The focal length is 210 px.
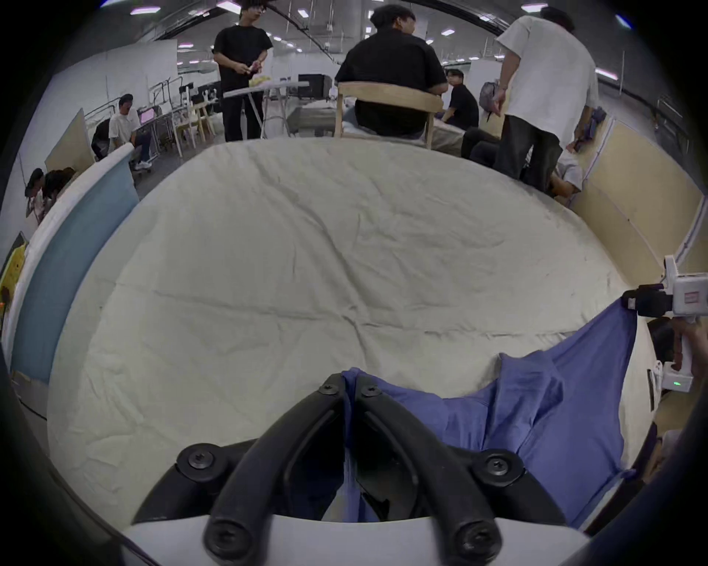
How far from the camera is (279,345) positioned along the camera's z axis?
0.196 m

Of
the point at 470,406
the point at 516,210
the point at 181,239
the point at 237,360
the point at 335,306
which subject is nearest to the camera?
the point at 470,406

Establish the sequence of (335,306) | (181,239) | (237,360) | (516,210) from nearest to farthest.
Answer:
(237,360), (335,306), (181,239), (516,210)

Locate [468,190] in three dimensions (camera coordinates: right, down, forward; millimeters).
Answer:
(309, -252, 477)

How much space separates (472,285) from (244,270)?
1.025ft

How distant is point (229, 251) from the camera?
0.263 m

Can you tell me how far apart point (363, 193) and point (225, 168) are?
0.386 meters

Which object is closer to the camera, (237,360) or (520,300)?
(237,360)

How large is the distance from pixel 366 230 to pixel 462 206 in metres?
0.259

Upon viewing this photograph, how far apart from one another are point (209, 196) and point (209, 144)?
10.826 ft

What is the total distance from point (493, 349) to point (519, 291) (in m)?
0.134

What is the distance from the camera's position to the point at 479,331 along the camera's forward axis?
22.6 centimetres

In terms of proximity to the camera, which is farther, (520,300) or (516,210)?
(516,210)

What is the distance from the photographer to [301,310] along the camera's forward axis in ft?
0.730

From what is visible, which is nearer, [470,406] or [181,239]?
[470,406]

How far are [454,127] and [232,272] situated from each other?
235.4 centimetres

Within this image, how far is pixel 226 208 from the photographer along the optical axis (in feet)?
1.064

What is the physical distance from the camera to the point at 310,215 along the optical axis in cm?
32.3

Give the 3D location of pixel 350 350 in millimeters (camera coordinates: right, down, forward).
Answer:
(-4, 66, 202)

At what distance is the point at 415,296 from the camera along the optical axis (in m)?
0.249

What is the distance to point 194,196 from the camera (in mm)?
349

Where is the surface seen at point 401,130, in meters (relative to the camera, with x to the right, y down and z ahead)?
(0.243, -0.795, 0.881)

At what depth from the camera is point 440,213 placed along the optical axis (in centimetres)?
37.3
